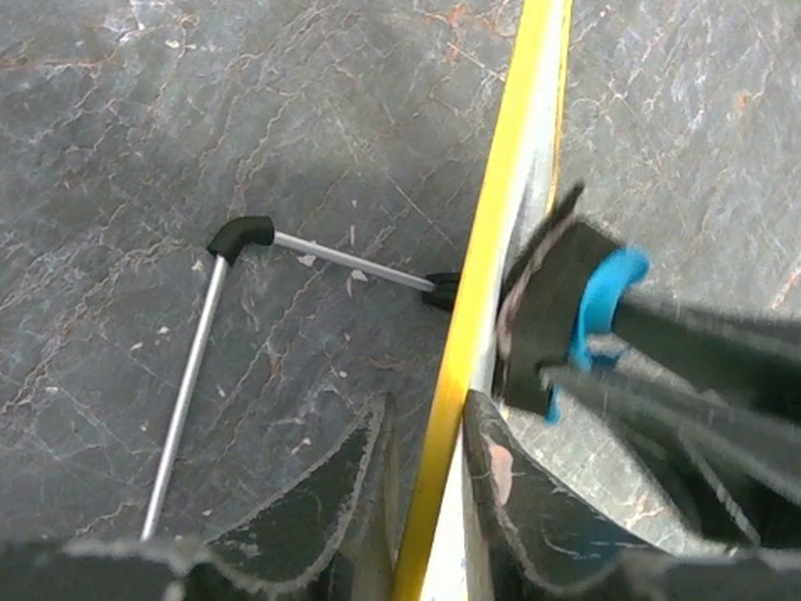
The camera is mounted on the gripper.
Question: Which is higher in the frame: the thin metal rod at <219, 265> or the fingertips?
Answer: The thin metal rod at <219, 265>

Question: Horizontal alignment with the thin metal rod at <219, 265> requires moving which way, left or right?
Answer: Left

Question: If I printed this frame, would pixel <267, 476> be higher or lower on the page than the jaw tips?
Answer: Lower

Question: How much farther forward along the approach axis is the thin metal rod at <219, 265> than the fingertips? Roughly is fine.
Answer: 0.11 m

